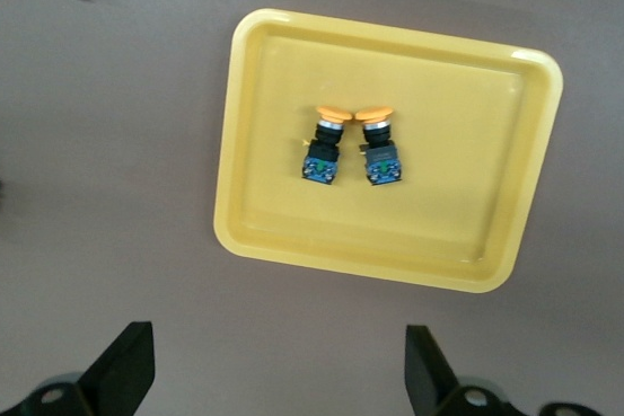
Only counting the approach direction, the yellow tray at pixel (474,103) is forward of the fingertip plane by 12.5 in.
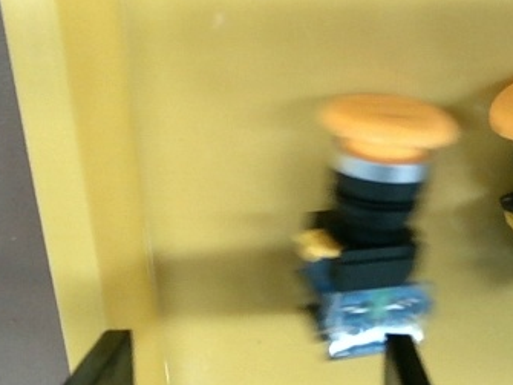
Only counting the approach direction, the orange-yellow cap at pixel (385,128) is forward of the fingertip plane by 1.1 in.
